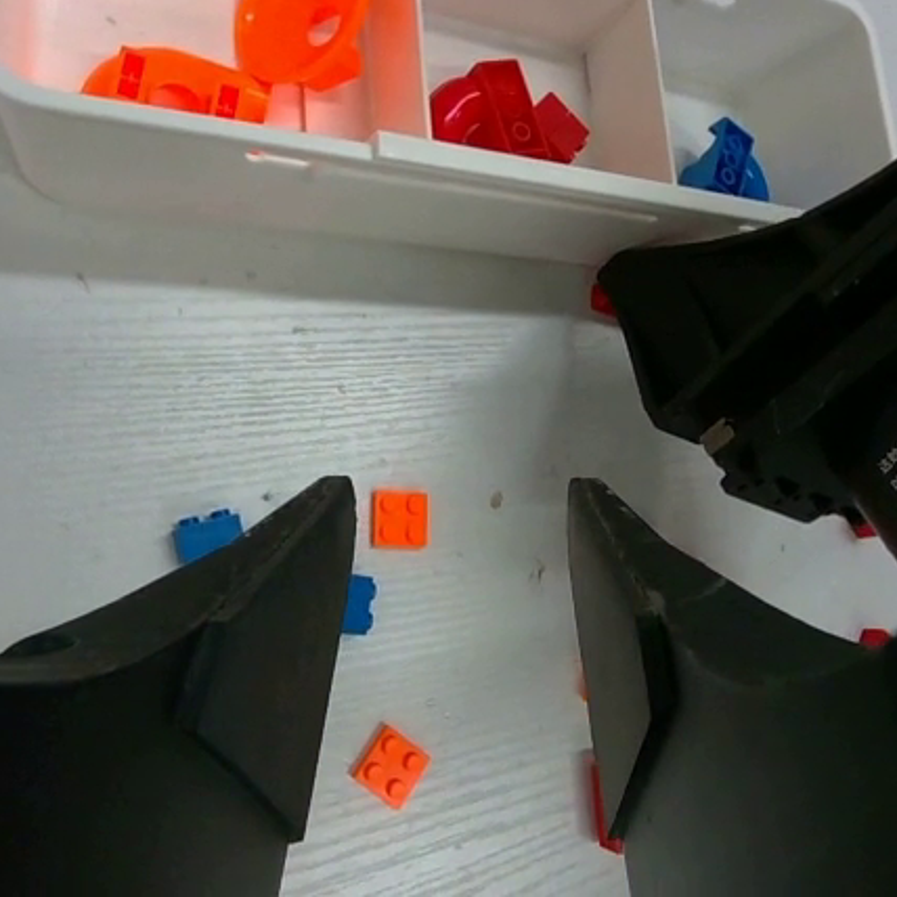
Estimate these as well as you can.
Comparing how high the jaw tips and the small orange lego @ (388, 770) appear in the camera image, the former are higher.
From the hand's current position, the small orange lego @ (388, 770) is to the left.
